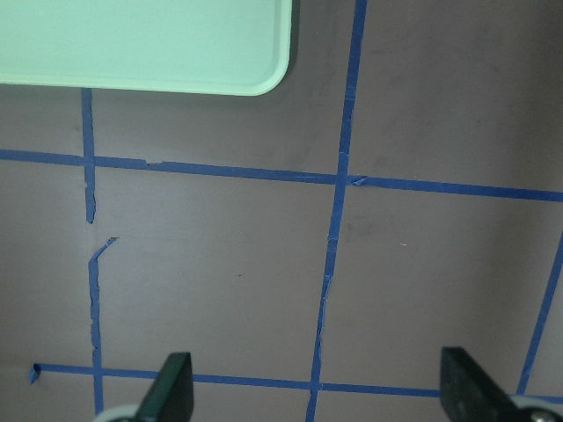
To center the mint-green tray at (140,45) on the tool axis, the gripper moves 0.14 m left and 0.18 m up.
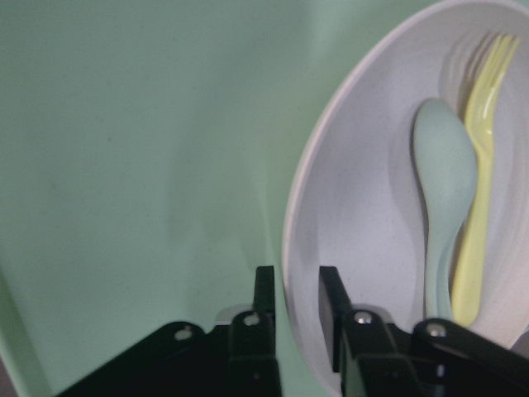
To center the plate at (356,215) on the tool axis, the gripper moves 0.03 m right and 0.03 m up.
